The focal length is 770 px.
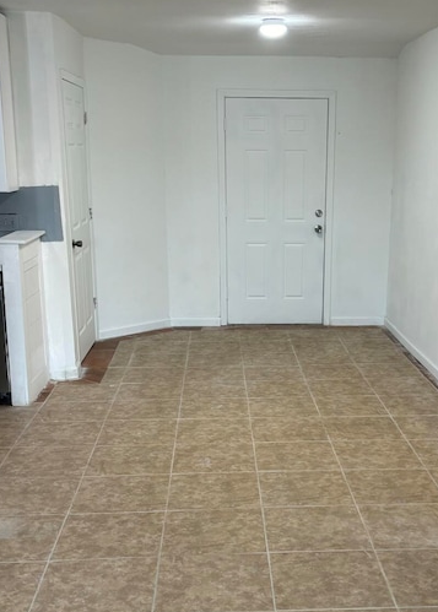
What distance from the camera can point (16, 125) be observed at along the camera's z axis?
205 inches

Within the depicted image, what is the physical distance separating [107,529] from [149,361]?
2723mm

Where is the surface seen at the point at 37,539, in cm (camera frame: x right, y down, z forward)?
(-76, 98, 322)

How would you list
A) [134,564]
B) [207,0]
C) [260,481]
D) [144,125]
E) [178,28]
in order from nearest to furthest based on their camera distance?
1. [134,564]
2. [260,481]
3. [207,0]
4. [178,28]
5. [144,125]

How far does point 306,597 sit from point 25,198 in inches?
140

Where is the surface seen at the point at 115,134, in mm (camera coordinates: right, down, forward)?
(-816, -1362, 6420)

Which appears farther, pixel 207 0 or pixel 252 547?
pixel 207 0

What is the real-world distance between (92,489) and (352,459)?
1345 millimetres

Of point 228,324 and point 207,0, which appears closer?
point 207,0

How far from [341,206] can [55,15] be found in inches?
117

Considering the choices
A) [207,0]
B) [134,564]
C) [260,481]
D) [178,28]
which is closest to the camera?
[134,564]

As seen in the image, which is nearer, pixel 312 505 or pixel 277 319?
pixel 312 505

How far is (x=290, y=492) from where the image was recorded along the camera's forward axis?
3.61 m

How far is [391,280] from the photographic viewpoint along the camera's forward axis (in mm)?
6882

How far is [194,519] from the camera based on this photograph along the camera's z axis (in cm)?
336

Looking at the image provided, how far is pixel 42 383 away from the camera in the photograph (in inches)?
207

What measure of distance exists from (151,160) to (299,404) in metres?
2.83

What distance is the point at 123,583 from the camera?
2.86 metres

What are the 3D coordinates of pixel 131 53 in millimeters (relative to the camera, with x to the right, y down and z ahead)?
(-681, -1992, 6416)

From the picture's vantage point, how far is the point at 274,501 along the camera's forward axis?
352cm

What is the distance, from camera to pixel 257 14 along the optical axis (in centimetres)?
488

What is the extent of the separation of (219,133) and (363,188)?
4.46 ft

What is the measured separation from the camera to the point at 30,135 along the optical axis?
17.2 feet
